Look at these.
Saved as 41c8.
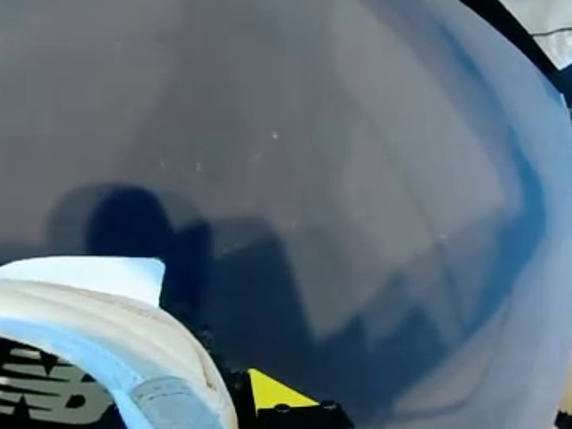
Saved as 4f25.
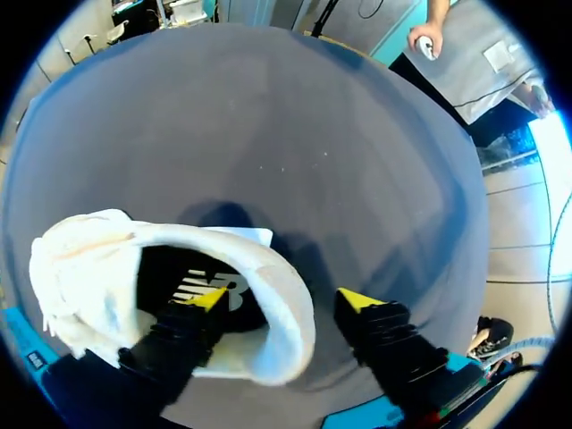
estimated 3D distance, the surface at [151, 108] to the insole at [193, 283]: 20 centimeters
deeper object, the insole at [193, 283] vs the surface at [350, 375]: The surface at [350, 375]
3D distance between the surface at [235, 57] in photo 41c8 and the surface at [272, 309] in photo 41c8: 17 centimeters
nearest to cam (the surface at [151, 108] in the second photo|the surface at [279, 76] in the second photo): The surface at [151, 108] in the second photo
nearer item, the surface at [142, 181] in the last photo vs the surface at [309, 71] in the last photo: The surface at [142, 181] in the last photo
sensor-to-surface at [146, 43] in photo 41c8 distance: 19 centimeters
